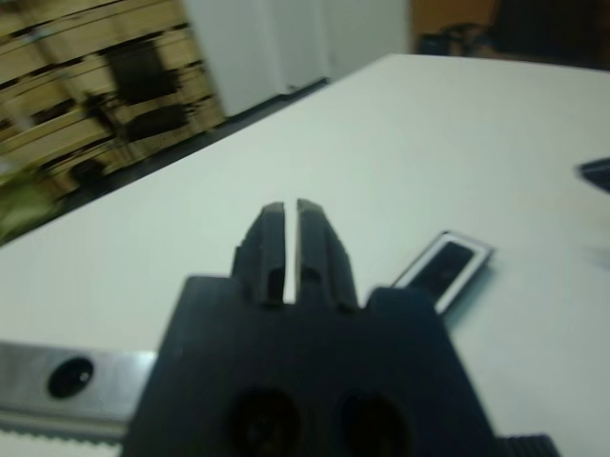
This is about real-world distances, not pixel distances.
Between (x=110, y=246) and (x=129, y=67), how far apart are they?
2100 mm

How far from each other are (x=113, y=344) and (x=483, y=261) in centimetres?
38.1

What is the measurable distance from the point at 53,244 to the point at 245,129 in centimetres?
44.6

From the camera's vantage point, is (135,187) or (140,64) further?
(140,64)

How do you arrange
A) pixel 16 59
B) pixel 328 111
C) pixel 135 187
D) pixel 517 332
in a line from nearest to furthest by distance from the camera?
pixel 517 332, pixel 135 187, pixel 328 111, pixel 16 59

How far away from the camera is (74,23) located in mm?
1842

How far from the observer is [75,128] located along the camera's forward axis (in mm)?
1981

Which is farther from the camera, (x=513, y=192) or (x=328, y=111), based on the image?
(x=328, y=111)

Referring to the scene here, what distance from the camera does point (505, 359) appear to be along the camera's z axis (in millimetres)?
214

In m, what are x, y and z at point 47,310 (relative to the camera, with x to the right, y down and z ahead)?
(-0.309, 0.104, 0.356)

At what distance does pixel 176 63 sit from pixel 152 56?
0.314 metres

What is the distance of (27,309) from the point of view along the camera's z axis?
36.5cm

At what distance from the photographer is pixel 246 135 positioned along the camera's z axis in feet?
2.127

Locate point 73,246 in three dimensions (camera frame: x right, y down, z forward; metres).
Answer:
(-0.348, 0.026, 0.455)

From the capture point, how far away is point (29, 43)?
1769 millimetres

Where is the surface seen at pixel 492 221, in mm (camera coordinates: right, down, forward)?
(232, -10, 319)

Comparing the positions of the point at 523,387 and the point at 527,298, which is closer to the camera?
the point at 523,387

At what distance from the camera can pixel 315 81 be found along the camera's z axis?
9.410ft

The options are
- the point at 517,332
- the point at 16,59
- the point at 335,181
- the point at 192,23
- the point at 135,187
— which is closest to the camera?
the point at 517,332

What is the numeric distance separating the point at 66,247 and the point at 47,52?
223.6 centimetres

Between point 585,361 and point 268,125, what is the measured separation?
64.3cm

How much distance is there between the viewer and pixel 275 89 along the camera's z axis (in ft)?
8.955

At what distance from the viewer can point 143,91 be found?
6.763ft
